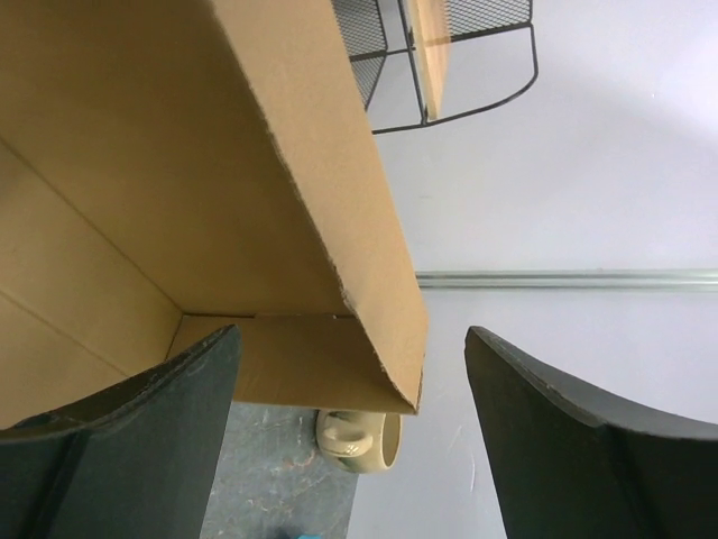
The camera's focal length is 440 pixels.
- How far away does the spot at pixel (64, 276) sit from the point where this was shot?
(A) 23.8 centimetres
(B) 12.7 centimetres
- (A) 23.8 centimetres
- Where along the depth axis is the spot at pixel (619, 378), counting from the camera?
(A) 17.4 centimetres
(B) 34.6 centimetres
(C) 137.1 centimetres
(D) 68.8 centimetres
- (D) 68.8 centimetres
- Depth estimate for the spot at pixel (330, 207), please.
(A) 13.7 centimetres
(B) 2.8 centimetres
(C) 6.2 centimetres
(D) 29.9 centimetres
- (A) 13.7 centimetres
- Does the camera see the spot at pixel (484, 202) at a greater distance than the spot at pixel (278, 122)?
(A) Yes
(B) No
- (A) Yes
